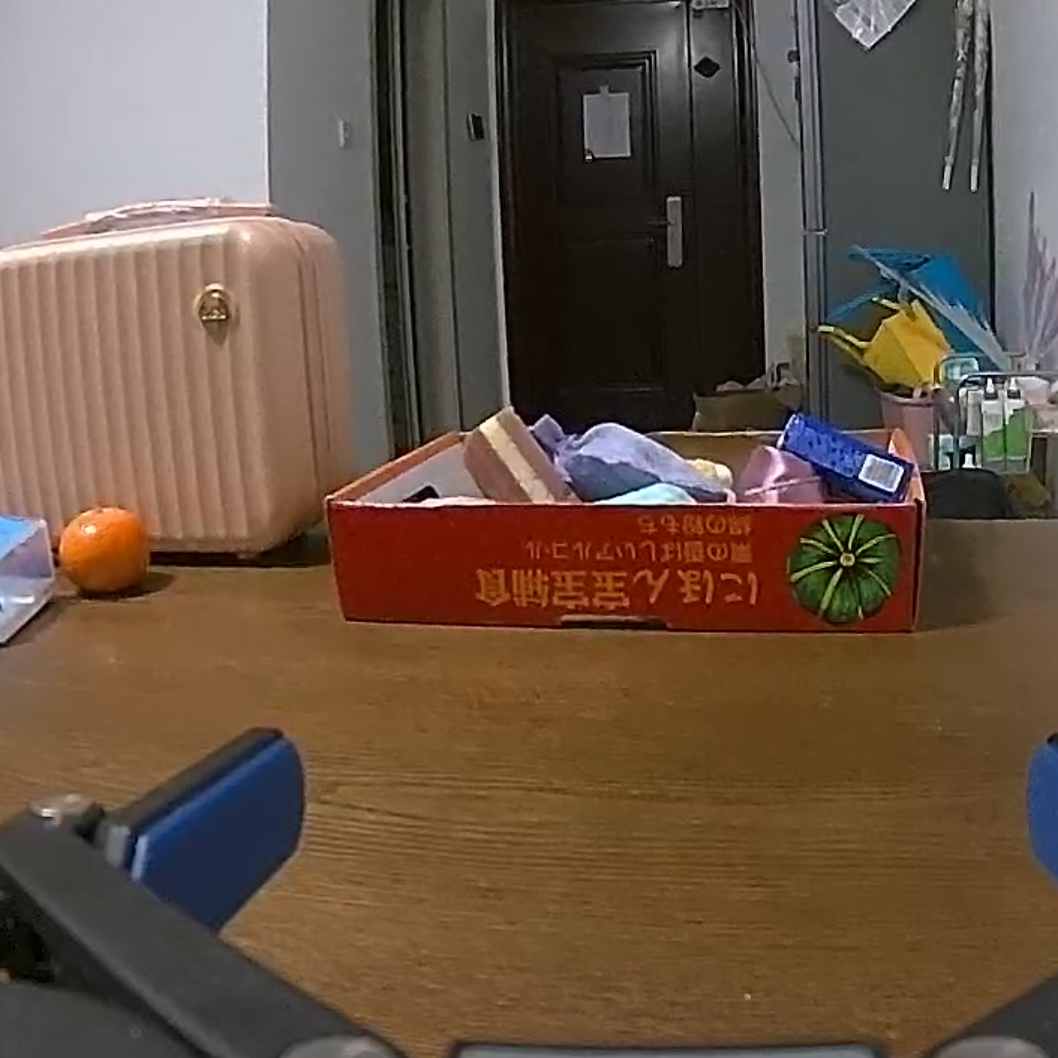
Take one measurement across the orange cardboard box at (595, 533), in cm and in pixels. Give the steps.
Physical size ≈ 32.5 cm
Edges: (328, 524), (919, 545)
Size in pixels = √((919 - 328)² + (545 - 524)²) = 591 px
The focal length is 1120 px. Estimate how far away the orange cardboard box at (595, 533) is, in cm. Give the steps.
Depth = focal length × physical size / size in pixels = 1120 × 32.5 / 591 = 61.6 cm
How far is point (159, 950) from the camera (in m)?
0.066
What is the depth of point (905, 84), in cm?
307.1
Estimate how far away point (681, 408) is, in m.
5.172
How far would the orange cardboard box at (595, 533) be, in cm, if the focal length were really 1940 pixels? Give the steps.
Depth = focal length × physical size / size in pixels = 1940 × 32.5 / 591 = 106.7 cm
